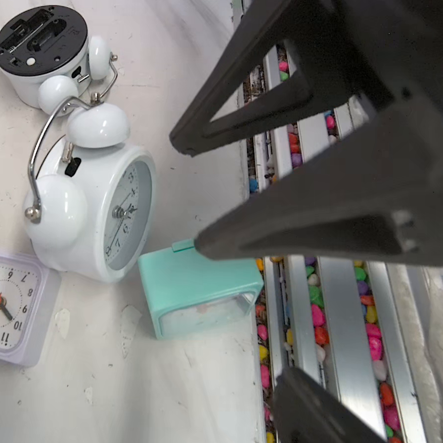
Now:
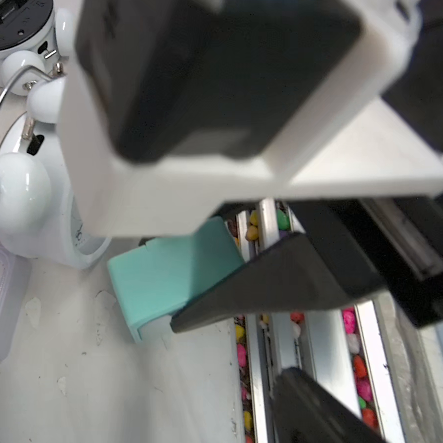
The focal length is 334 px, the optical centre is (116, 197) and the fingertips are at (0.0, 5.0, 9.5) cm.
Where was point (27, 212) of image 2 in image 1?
[65, 230]
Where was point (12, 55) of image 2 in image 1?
[49, 79]
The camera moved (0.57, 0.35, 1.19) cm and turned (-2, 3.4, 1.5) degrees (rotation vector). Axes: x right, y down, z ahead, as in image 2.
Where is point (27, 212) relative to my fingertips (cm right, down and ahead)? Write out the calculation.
In image 1: (65, 230)
Lens distortion: small
Without the rotation = (65, 230) rotated by (2, -3.4, -1.5) degrees = (45, 220)
Shift in x = 45 - 27 = 18 px
Pixels from centre = 45 - 116 = -71 px
Depth = (focal length * move right - pixels from centre * move ahead) / shift = (334 * 0.57 - (-71) * 1.19) / 18 = (190.38 - (-84.49)) / 18 = 274.87 / 18 = 15.3 cm
Right of the camera = (x - centre x) * depth / focal length = (27 - 116) * 15.3 / 334 = -4.1 cm
Down from the camera = (y - centre y) * depth / focal length = (212 - 197) * 15.3 / 334 = 0.7 cm
Offset = (right, down, depth) - fingertips = (-4.1, 0.7, 15.3) - (0.0, 5.0, 9.5) = (-4.1, -4.3, 5.8) cm
Between the fingers? no
